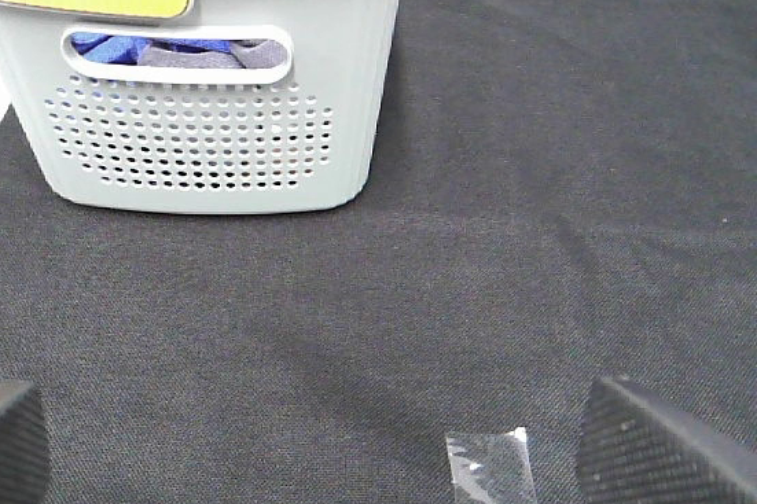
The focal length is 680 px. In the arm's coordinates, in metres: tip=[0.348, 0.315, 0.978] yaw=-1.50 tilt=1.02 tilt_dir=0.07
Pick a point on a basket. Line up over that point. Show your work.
Basket: at (208, 157)
Where the gripper would land: below the picture
Offset right in the picture ~ -0.061 m
Offset up in the picture ~ 0.253 m
Picture right, in the arm's axes = (cos(yaw), sin(yaw)) = (cos(-1.50), sin(-1.50)) = (0.071, -0.997)
Picture up, in the arm's axes = (-sin(yaw), cos(yaw)) = (0.997, 0.071)
Move = offset right * picture right + offset up * picture up = -0.061 * (0.071, -0.997) + 0.253 * (0.997, 0.071) = (0.248, 0.079) m
Goal = tip + move = (0.348, 0.315) + (0.248, 0.079) = (0.596, 0.394) m
Distance to move = sqrt(0.248**2 + 0.079**2) = 0.260 m
Lined up already (within 0.02 m)? 0.260 >= 0.02, so no
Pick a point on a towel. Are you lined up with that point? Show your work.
Towel: at (265, 54)
Where the gripper would land: below the picture
Offset right in the picture ~ -0.024 m
Offset up in the picture ~ 0.258 m
Picture right, in the arm's axes = (cos(yaw), sin(yaw)) = (cos(-1.50), sin(-1.50)) = (0.071, -0.997)
Picture up, in the arm's axes = (-sin(yaw), cos(yaw)) = (0.997, 0.071)
Move = offset right * picture right + offset up * picture up = -0.024 * (0.071, -0.997) + 0.258 * (0.997, 0.071) = (0.256, 0.042) m
Goal = tip + move = (0.348, 0.315) + (0.256, 0.042) = (0.604, 0.357) m
Distance to move = sqrt(0.256**2 + 0.042**2) = 0.259 m
Lined up (within 0.02 m)? 0.259 >= 0.02, so no
